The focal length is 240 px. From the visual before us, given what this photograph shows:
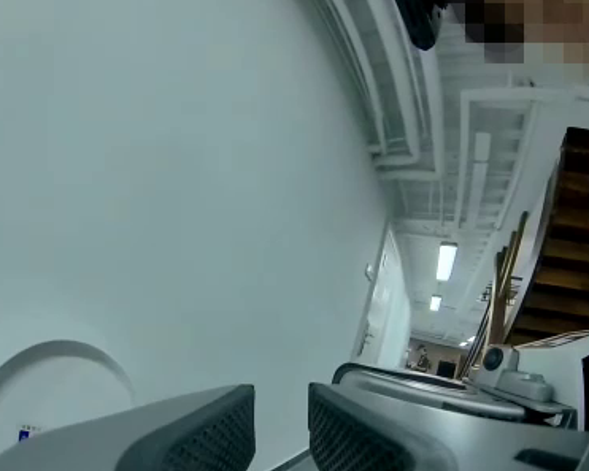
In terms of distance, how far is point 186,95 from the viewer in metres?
0.554

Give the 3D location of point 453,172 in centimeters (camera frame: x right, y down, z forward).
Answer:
(127.8, -54.1, 177.3)

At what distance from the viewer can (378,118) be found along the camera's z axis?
1451 mm

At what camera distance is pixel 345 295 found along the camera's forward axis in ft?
4.833

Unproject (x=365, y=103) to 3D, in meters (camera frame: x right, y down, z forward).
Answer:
(0.472, -0.880, 1.507)

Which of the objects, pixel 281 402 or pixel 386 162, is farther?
pixel 386 162

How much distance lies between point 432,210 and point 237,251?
2.204 m

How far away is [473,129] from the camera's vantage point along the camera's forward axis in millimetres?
1381

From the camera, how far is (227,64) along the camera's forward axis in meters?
0.655

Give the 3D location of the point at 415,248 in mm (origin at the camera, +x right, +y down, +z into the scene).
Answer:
(1545, 134, 2927)

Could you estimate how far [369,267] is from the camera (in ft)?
6.029

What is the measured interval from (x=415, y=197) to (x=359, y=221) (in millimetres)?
1010

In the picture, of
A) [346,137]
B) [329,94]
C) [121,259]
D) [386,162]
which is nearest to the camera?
[121,259]

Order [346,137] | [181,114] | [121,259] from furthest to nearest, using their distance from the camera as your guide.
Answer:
1. [346,137]
2. [181,114]
3. [121,259]

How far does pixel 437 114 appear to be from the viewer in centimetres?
128.4

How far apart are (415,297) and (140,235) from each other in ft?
13.499

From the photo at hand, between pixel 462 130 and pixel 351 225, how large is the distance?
0.957 metres

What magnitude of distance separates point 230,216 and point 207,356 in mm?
421

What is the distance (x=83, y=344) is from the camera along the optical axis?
0.312 meters

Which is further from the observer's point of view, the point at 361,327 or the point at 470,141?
the point at 361,327

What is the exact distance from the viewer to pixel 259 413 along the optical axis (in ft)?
2.701

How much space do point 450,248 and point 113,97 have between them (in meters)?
2.965

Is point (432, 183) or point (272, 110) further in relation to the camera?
point (432, 183)
